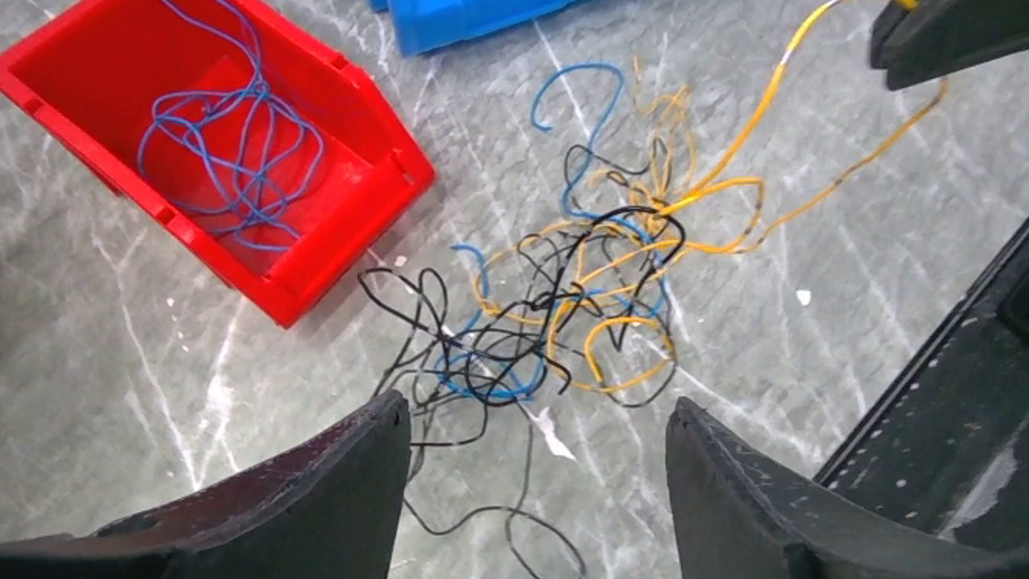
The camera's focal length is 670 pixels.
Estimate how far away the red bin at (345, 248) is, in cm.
33.6
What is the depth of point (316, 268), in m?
0.35
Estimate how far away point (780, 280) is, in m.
0.41
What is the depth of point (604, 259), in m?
0.40
